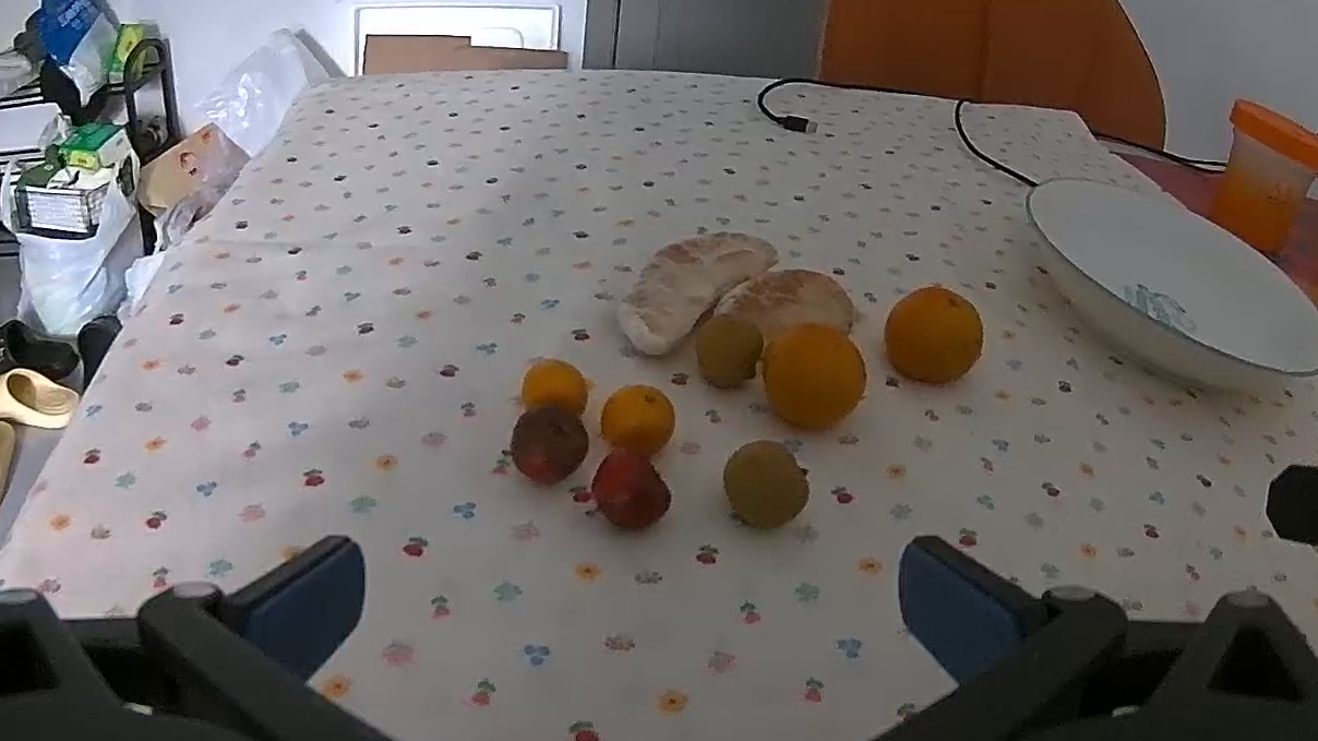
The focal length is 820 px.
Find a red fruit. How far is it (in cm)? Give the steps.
Position in the image: (630, 490)
Edge pixels: (604, 458), (651, 524)
Span in the image = sqrt((651 - 604)^2 + (524 - 458)^2) = 81 px
Physical span ≈ 2.5 cm
Distance from the camera = focal length * physical span / span in the image = 820 * 2.5 / 81 = 25.3 cm
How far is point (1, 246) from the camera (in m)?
1.665
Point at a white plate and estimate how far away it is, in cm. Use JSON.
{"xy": [1150, 274], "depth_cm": 43.5}
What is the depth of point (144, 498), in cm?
23.5
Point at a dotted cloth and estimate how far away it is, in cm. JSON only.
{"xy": [320, 367], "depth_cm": 30.2}
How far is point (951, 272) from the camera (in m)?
0.410
